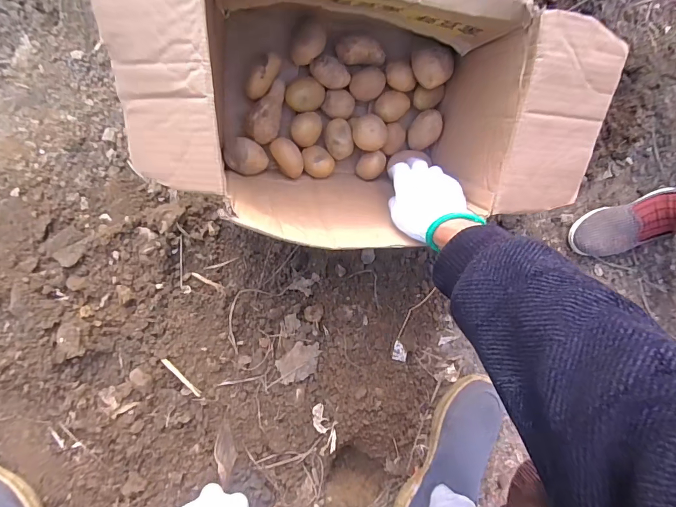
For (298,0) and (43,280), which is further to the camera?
(43,280)

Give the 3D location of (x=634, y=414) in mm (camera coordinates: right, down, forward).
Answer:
(179, 97, 230)

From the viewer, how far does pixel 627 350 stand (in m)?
0.244

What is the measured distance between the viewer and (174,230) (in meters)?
0.573

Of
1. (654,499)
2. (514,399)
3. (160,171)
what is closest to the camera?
(654,499)

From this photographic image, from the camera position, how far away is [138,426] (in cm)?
55.9

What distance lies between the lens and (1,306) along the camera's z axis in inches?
21.10

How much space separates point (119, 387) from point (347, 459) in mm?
393

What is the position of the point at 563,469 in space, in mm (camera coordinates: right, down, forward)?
(149, 143, 252)

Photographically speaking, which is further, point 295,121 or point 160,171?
point 295,121

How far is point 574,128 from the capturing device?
444 millimetres

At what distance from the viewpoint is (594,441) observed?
0.776 feet

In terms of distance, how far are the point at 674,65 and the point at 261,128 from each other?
0.847m

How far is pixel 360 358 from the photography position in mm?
614

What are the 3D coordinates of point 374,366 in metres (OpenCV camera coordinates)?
(0.059, 0.182, 0.614)

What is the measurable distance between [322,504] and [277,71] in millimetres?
661

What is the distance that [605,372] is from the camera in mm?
243

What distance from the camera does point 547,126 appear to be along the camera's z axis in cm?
43.7

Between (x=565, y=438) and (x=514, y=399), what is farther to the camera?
(x=514, y=399)

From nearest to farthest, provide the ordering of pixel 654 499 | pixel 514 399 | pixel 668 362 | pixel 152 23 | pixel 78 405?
pixel 654 499
pixel 668 362
pixel 514 399
pixel 152 23
pixel 78 405

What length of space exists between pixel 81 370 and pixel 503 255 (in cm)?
58.4

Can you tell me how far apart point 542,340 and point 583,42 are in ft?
1.109

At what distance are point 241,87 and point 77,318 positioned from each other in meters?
0.413
